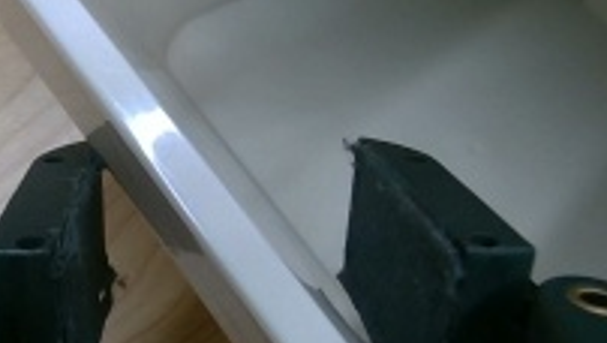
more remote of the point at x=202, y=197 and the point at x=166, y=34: point at x=166, y=34
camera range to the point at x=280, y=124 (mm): 163
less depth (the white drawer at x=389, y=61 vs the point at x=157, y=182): point at x=157, y=182
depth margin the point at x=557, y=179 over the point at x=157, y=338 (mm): 50
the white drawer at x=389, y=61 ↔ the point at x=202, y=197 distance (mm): 113
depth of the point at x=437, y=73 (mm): 183
